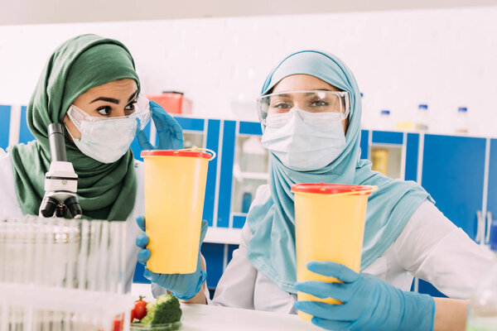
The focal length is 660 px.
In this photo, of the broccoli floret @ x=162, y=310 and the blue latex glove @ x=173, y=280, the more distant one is the blue latex glove.
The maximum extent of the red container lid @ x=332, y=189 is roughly 122mm.
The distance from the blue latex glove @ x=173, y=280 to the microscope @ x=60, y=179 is 298mm.
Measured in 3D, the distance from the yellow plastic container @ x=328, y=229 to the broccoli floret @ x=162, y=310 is 277mm.
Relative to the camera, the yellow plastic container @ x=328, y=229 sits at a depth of 946mm.
